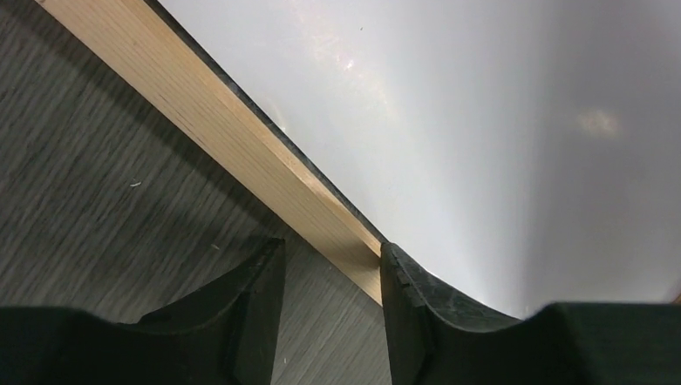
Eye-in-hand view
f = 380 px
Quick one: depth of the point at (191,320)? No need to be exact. I'd estimate 68 millimeters.
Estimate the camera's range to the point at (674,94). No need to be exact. It's roughly 236 millimeters from the lens.
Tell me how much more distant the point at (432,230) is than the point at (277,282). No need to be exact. Depth difference is 63 millimeters.
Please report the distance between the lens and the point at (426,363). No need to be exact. The depth is 64 millimeters.
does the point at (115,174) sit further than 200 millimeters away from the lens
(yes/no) No
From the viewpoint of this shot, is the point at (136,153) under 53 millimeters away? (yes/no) No
